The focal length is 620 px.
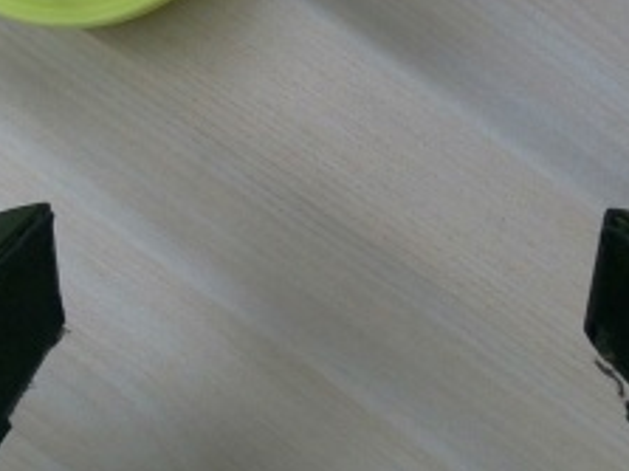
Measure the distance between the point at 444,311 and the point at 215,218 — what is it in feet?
0.224

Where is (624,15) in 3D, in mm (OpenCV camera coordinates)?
(87, -62, 176)

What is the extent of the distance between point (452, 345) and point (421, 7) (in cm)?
9.5

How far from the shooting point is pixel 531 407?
0.582ft

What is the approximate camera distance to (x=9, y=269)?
7.9 centimetres

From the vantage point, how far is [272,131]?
17.0 centimetres

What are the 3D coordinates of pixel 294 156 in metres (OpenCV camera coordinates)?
(-0.006, -0.022, 0.170)

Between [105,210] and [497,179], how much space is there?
11.0 cm

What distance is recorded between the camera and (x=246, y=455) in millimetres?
172

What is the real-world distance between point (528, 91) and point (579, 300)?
0.060 meters

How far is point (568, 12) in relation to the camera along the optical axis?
0.175 meters

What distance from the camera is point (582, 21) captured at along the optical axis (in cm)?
17.5

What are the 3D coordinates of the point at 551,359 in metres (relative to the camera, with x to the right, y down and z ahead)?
(0.065, 0.034, 0.177)

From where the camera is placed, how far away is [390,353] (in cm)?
17.4

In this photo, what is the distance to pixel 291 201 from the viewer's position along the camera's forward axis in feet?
0.560

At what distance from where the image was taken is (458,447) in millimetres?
176

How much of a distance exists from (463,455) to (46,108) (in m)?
0.151

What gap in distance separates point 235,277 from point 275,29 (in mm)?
71
